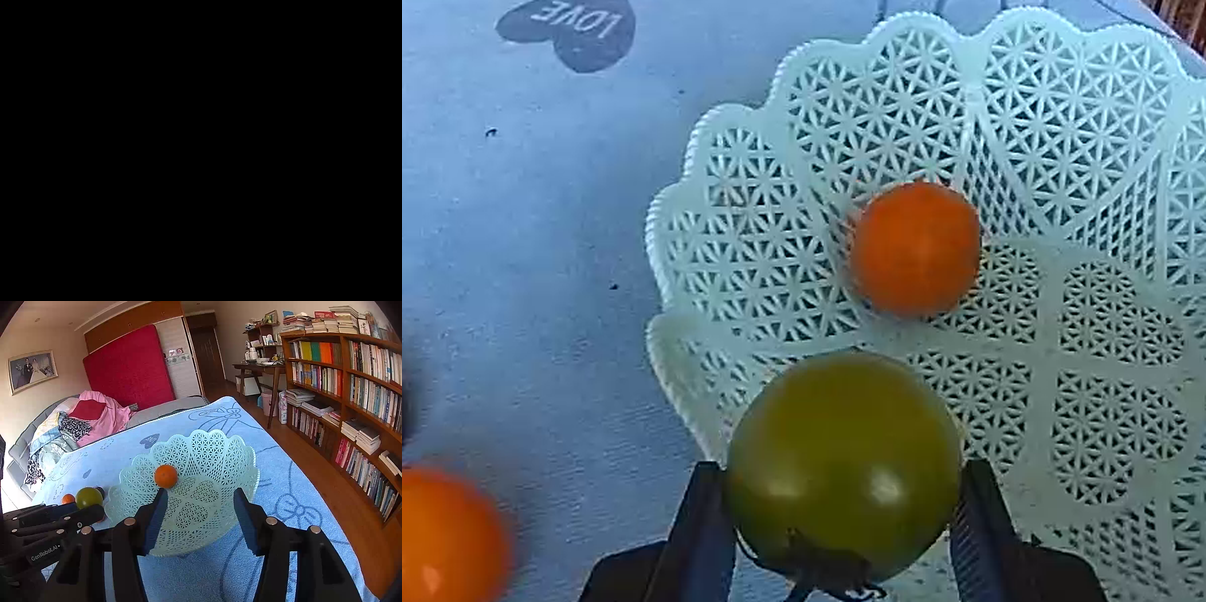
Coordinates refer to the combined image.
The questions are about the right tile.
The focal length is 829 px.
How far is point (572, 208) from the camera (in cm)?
27.3
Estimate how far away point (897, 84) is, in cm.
26.7
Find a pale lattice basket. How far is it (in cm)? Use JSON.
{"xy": [1201, 208], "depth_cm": 25.8}
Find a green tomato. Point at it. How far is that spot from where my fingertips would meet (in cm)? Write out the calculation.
Where the fingertips would meet: pixel (841, 489), depth ~ 13.1 cm
Green tomato: pixel (845, 462), depth ~ 10.5 cm
Forward = object depth - fingertip depth = 10.5 - 13.1 = -2.6 cm
Right of the fingertips ~ 0.1 cm
Down from the fingertips ~ -1.0 cm
Total distance = sqrt(forward**2 + right**2 + down**2) = sqrt((-2.6)**2 + 0.1**2 + (-1.0)**2) = 2.8 cm
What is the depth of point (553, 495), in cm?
20.5
